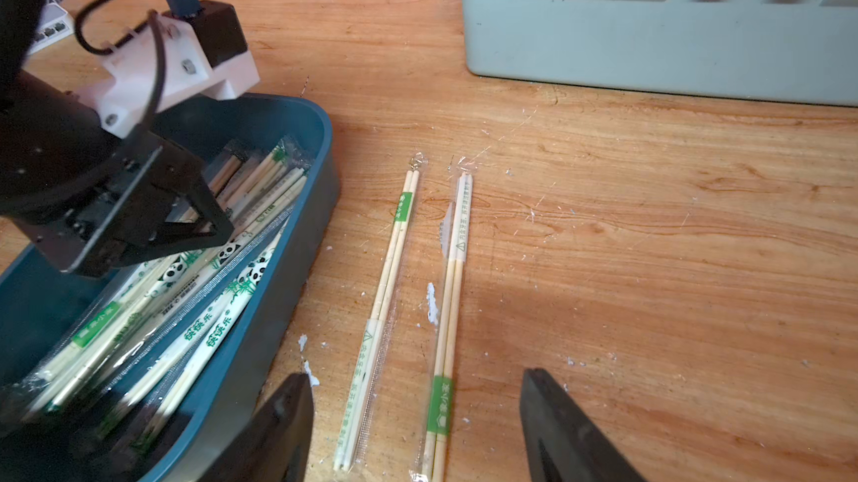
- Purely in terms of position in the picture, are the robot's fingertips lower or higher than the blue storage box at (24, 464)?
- higher
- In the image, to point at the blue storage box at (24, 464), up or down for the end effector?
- down
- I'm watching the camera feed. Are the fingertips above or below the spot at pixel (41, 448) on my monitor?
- above
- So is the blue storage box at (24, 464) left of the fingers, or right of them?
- left
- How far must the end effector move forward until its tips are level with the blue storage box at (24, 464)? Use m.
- 0.035 m
